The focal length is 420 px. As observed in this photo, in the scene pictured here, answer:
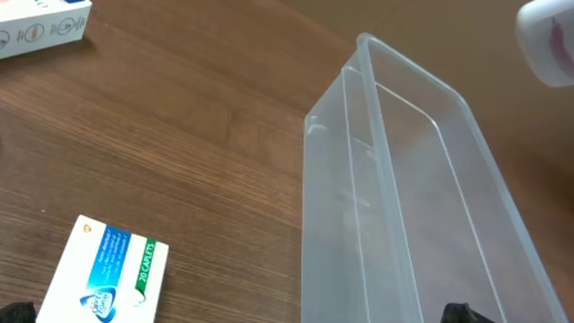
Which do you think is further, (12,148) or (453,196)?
(453,196)

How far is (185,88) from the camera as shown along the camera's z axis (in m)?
0.355

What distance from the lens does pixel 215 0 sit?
0.485 metres

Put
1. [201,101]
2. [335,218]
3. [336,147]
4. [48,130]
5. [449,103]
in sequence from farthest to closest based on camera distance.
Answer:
1. [449,103]
2. [201,101]
3. [336,147]
4. [335,218]
5. [48,130]

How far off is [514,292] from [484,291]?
0.066 ft

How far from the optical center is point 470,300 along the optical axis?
0.311 m

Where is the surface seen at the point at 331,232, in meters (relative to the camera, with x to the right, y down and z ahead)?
(0.029, 0.048, 0.286)

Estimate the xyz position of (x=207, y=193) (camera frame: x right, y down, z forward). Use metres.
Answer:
(-0.057, 0.023, 0.296)

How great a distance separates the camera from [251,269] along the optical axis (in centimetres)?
27.7

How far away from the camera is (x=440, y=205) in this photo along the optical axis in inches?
14.68

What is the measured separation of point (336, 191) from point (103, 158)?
0.528ft

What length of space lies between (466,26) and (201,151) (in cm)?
47.8

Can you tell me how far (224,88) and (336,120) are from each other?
0.361 ft

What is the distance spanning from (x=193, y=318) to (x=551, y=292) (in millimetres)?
225

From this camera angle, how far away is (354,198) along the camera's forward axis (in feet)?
0.902

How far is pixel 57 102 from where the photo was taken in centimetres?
26.7

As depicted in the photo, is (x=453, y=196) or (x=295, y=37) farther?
(x=295, y=37)

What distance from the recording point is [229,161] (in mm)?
330

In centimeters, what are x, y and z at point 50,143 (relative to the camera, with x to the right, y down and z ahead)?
(-14.7, -1.1, 24.5)

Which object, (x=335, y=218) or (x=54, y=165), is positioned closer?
(x=54, y=165)

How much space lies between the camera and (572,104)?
28.73 inches

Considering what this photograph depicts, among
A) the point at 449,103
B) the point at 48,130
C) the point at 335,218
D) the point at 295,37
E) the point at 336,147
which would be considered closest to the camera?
the point at 48,130

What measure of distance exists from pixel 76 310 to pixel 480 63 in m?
0.662
